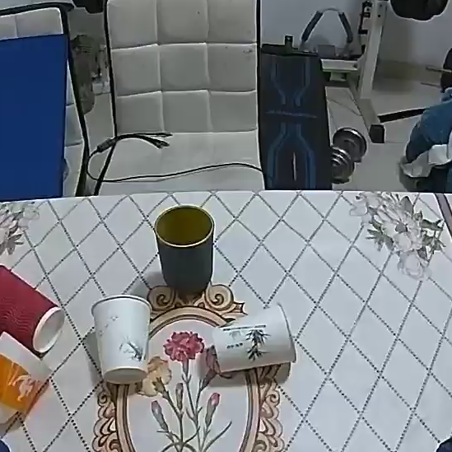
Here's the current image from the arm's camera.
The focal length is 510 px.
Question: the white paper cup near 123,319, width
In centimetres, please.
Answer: Looks like 6.0 cm.

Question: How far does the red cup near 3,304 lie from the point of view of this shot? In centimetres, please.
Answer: I'd estimate 58.2 cm.

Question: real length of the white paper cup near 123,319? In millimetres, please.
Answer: Probably 101 mm.

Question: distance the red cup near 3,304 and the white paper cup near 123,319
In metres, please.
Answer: Roughly 0.153 m in a straight line.

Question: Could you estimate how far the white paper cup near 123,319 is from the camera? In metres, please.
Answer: I'd say 0.581 m.

